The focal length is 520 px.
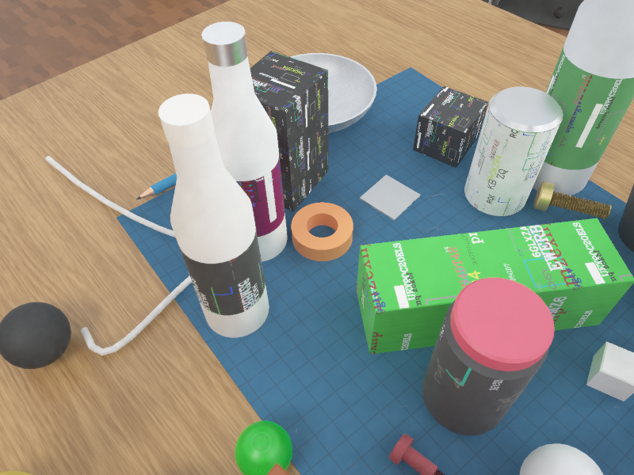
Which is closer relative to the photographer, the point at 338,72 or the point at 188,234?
the point at 188,234

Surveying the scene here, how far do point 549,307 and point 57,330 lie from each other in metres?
0.412

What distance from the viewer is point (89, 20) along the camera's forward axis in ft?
6.735

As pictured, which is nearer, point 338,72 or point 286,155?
point 286,155

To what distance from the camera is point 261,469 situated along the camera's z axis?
0.369 m

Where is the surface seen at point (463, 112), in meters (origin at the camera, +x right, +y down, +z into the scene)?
(0.163, -0.139, 0.583)

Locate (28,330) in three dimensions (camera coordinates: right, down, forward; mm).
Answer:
(-234, 76, 424)

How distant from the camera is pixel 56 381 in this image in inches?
17.81

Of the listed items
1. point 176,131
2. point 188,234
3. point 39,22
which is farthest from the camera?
point 39,22

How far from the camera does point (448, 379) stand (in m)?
0.363

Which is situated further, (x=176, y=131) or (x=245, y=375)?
(x=245, y=375)

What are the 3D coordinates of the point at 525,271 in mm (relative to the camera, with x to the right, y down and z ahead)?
(169, 28, 424)

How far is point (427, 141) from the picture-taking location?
0.601 metres

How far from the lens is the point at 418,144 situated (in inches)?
24.12

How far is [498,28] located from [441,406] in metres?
0.625

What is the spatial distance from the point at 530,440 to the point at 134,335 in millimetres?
346

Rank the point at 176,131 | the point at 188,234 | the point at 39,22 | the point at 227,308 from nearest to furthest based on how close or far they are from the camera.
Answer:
1. the point at 176,131
2. the point at 188,234
3. the point at 227,308
4. the point at 39,22

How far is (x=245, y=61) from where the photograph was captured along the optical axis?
375mm

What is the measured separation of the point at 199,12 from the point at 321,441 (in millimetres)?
2030

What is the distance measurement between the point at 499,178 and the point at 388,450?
0.277 meters

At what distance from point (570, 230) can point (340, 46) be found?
0.463 meters

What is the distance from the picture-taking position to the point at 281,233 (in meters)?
0.516

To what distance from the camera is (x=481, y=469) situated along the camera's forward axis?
399mm
